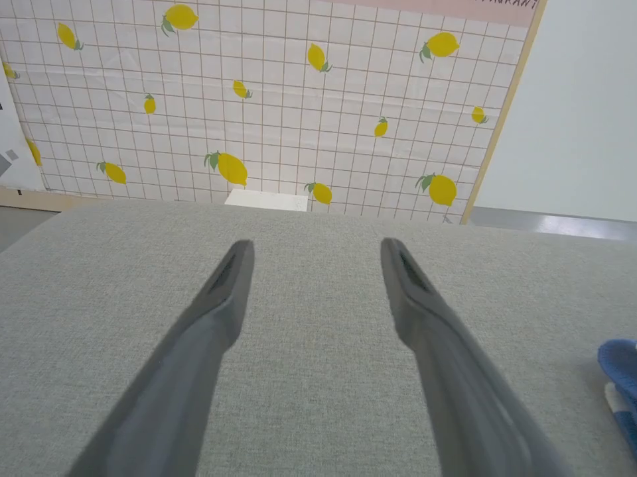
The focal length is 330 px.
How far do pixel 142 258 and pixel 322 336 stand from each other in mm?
188

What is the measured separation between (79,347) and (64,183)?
946 millimetres

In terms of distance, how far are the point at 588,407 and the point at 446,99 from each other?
736 millimetres

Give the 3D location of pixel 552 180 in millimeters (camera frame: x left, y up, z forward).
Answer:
(-766, 191, 1073)

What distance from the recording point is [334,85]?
2.506 ft

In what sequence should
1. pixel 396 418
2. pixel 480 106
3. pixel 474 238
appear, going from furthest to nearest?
1. pixel 480 106
2. pixel 474 238
3. pixel 396 418

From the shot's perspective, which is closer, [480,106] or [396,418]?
[396,418]

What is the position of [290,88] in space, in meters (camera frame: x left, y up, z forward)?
(0.067, 0.365, 0.766)

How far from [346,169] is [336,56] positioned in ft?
0.916

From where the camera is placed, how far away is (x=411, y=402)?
20.5cm

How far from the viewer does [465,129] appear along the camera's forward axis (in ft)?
2.687

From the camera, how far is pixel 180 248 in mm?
316

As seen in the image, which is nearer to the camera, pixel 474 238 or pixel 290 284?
pixel 290 284

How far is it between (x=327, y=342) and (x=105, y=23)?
872mm

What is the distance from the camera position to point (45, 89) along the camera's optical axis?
75.4 centimetres

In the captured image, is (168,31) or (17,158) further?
(17,158)

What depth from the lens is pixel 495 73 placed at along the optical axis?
749 millimetres

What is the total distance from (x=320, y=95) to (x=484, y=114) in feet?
1.337

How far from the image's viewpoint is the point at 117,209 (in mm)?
384

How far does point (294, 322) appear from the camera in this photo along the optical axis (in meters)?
0.248

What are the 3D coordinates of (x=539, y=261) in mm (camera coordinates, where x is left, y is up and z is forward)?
(-241, -25, 361)

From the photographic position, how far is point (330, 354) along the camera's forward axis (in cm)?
22.8

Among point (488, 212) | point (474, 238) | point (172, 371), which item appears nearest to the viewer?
point (172, 371)
